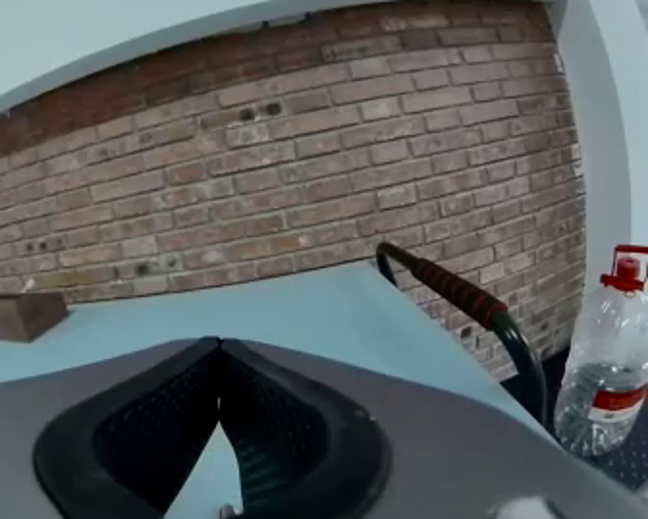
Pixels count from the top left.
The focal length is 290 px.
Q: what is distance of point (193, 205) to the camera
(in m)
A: roughly 0.694 m
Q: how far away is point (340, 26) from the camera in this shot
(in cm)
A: roughly 64.8 cm
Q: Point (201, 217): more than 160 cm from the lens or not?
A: no
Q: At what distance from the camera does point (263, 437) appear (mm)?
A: roughly 92 mm
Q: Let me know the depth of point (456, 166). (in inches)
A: roughly 32.2 in
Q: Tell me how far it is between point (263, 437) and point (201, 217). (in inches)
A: roughly 27.7 in
